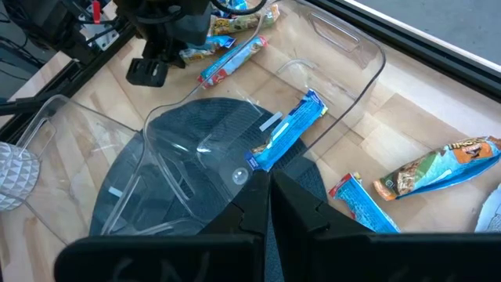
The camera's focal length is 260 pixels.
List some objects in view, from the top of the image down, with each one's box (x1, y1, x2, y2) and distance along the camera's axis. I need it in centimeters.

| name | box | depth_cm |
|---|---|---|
| clear plastic bin | [17, 0, 385, 244] | 45.8 |
| green and brown snack bar | [211, 4, 279, 35] | 45.2 |
| blue snack bar | [198, 36, 267, 88] | 41.9 |
| light blue package | [244, 89, 327, 171] | 33.5 |
| round dark gray mat | [90, 98, 326, 281] | 39.6 |
| light blue package | [373, 136, 501, 201] | 26.8 |
| white textured cup | [0, 143, 40, 212] | 48.0 |
| light blue package | [329, 173, 400, 233] | 27.7 |

